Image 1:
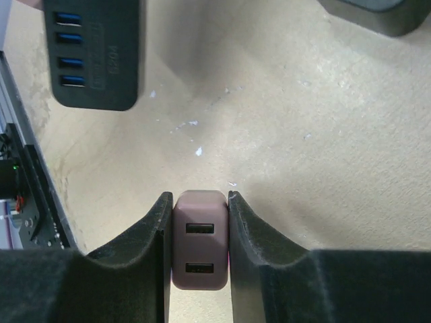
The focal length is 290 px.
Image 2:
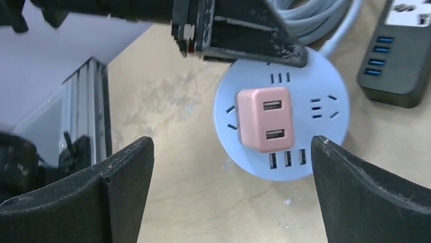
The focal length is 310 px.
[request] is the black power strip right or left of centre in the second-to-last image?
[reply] left
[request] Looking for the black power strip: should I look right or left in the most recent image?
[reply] right
